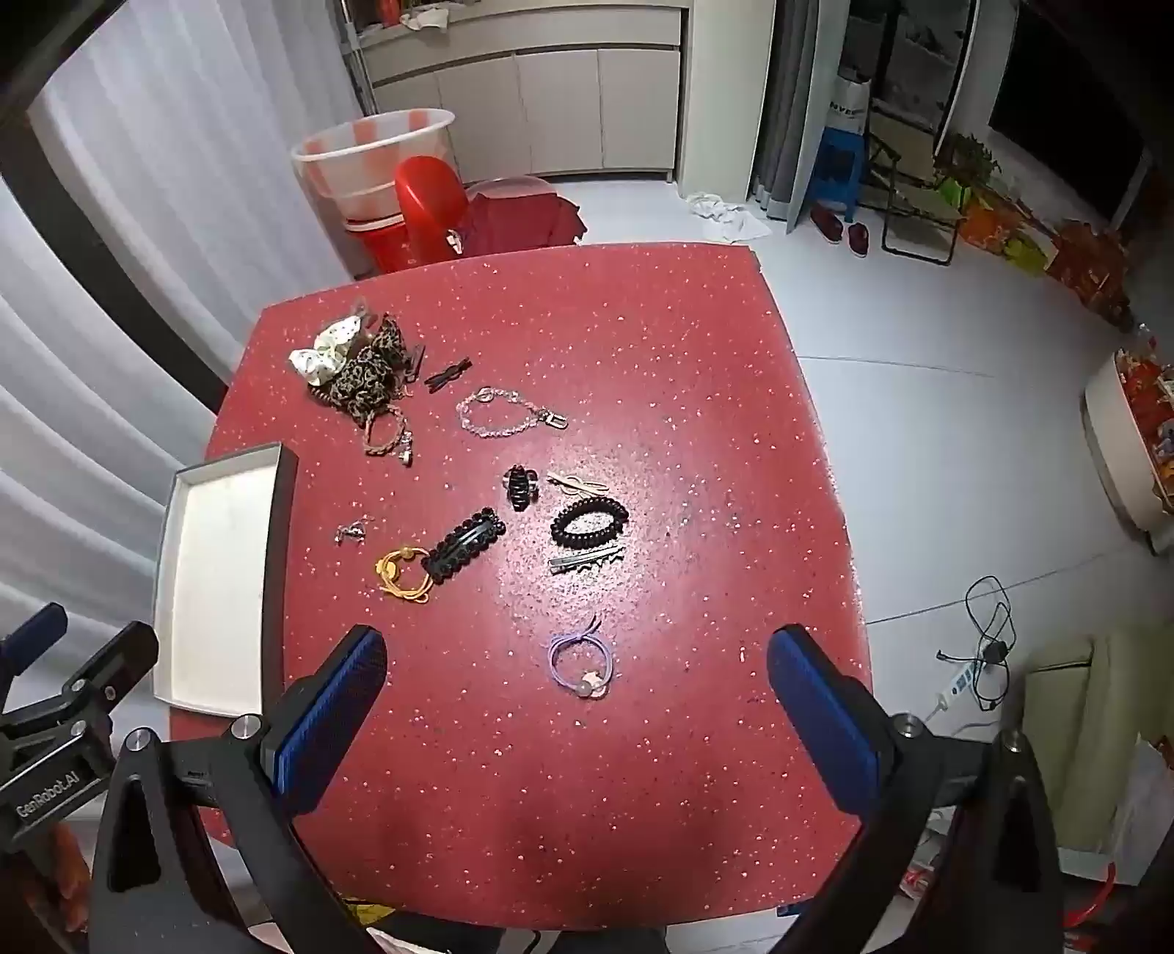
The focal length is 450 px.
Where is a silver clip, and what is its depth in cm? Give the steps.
Pixel: (609, 551)
Endpoints: (549, 565), (625, 547)
Span in pixels = sqrt((625 - 549)^2 + (565 - 547)^2) = 78 px
True span: about 6.6 cm
Distance from the camera = focal length * true span / span in pixels = 450 * 6.6 / 78 = 38.1 cm
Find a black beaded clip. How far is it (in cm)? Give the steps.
Pixel: (483, 528)
Endpoints: (428, 574), (496, 516)
Span in pixels = sqrt((496 - 428)^2 + (574 - 516)^2) = 89 px
True span: about 8.1 cm
Distance from the camera = focal length * true span / span in pixels = 450 * 8.1 / 89 = 41.0 cm
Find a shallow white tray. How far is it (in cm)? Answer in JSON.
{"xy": [226, 528], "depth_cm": 41.8}
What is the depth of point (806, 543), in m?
0.374
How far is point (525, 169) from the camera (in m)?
1.462
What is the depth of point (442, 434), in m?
0.444
